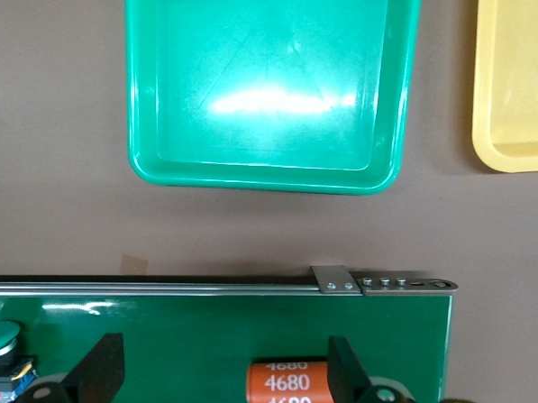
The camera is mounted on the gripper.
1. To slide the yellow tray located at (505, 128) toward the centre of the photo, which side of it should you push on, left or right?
right
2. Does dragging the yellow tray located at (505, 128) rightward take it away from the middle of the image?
yes
